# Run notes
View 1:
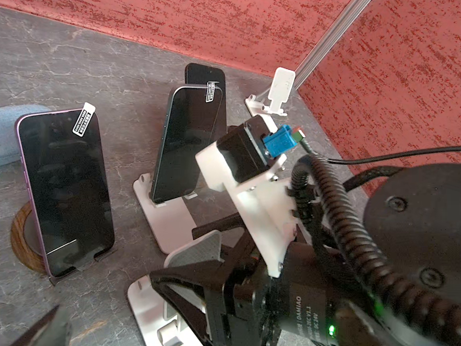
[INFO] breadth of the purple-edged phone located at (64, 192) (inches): 2.7
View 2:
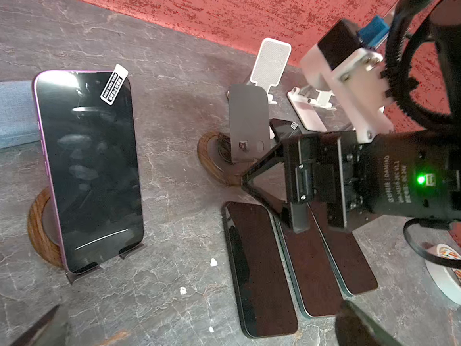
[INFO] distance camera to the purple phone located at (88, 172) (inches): 8.2
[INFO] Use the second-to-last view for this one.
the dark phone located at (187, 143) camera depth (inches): 12.6
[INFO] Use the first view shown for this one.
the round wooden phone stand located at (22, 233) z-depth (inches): 11.2
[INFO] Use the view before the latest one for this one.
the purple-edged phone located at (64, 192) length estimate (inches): 5.7
